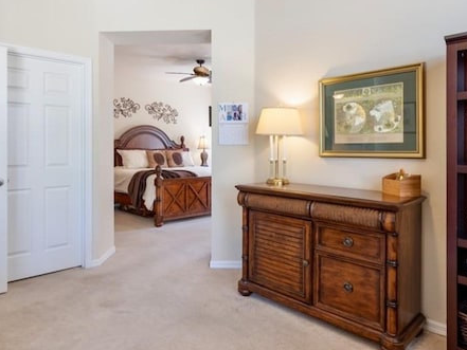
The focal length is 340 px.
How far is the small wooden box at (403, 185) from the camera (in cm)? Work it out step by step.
Opposite edges: (381, 183), (421, 183)
Physical size ≈ 25.0 cm
Size in the image = 421 − 381 = 40 px
Distance from the camera = focal length × physical size ÷ size in the image = 340 × 25.0 ÷ 40 = 212.5 cm
